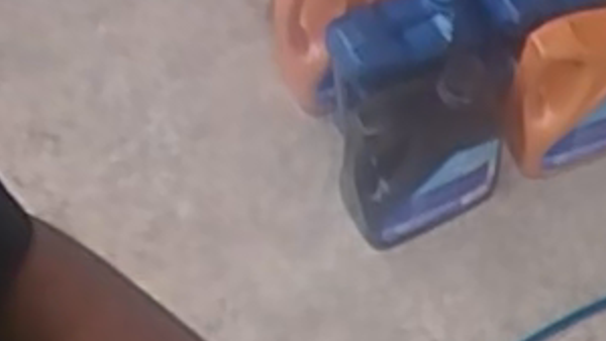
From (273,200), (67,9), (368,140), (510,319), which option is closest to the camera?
(368,140)

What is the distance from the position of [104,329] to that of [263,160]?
1.297 m

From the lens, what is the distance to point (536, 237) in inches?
63.24

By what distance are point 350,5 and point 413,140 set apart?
197 millimetres

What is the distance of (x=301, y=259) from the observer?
1660 mm

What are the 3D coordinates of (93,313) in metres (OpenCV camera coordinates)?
(-0.081, 0.056, 0.474)

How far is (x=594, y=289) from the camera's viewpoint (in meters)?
1.564

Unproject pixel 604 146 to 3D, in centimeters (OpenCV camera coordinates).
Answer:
(41.5, -3.3, 160.2)

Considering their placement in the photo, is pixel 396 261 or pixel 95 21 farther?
pixel 95 21

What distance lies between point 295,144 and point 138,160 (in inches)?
9.29

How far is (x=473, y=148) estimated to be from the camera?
1.525 meters

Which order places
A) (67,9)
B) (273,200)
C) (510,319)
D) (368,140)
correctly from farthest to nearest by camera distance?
(67,9) > (273,200) > (510,319) > (368,140)

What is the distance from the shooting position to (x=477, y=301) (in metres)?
1.592

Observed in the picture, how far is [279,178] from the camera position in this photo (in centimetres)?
175.6

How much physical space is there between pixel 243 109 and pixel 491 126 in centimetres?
44.2

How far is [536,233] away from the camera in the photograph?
1.606m

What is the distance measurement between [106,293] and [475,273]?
45.85 inches

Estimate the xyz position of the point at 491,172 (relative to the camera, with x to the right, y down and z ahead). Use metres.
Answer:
(0.258, 0.003, 1.606)

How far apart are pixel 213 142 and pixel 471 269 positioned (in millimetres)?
420

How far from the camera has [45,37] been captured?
1.955 metres

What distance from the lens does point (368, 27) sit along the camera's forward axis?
4.889 feet

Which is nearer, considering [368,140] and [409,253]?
[368,140]

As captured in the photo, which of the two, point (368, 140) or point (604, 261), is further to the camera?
point (604, 261)
